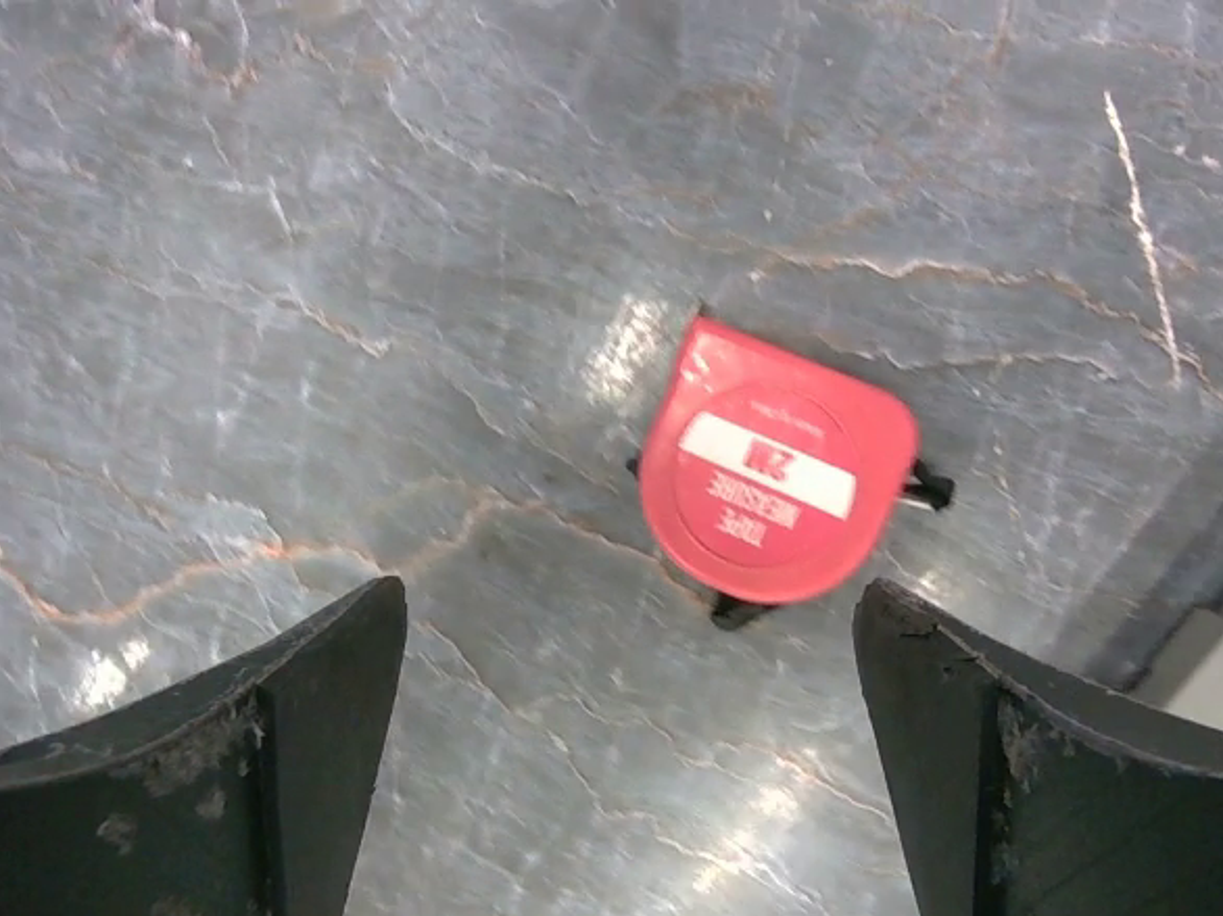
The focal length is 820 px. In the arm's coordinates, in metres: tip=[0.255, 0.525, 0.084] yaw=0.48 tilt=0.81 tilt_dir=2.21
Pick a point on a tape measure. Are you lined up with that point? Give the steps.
Tape measure: pixel (779, 491)
Spot straight below the gripper: (660, 560)
Gap right in the image ~ 0.028 m
Gap up in the image ~ 0.016 m
Image right, in the arm's axes = (cos(yaw), sin(yaw)) = (cos(0.48), sin(0.48)) = (0.887, 0.462)
Image up, in the arm's axes = (-sin(yaw), cos(yaw)) = (-0.462, 0.887)
Move = gap right * image right + gap up * image up = 0.028 * (0.887, 0.462) + 0.016 * (-0.462, 0.887) = (0.017, 0.027) m
Goal = tip + move = (0.255, 0.525) + (0.017, 0.027) = (0.272, 0.552) m
Distance to move = sqrt(0.017**2 + 0.027**2) = 0.032 m
Lined up (within 0.02 m)? 0.032 >= 0.02, so no
